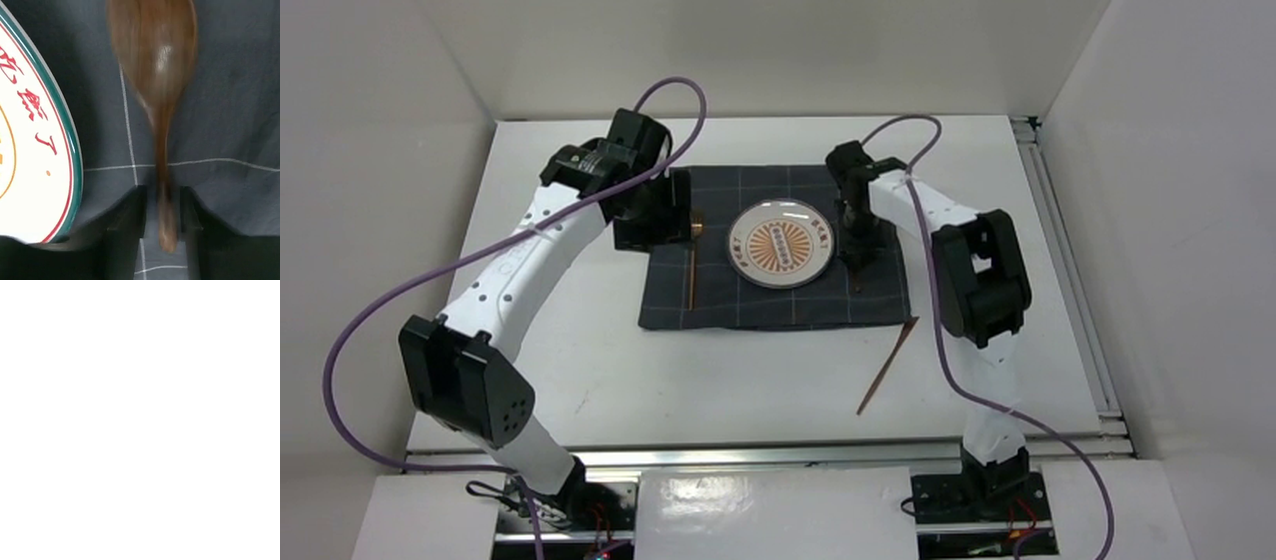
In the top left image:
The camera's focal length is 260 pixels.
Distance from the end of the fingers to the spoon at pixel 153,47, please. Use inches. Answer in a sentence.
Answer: The spoon at pixel 153,47 lies roughly 3.1 inches from the fingertips.
